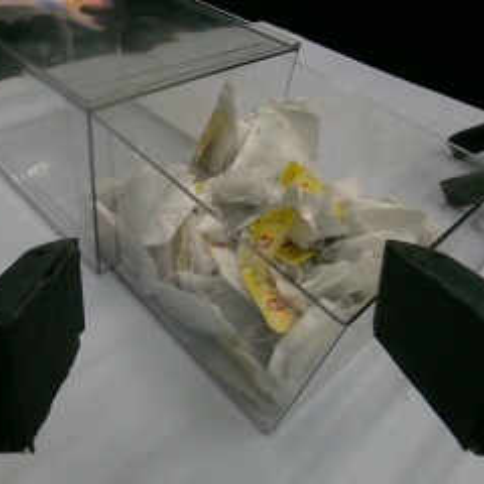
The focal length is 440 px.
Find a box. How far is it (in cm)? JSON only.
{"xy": [230, 178], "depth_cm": 23.2}
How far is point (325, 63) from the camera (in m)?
0.562
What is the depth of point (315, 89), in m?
0.270
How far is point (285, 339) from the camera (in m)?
0.176
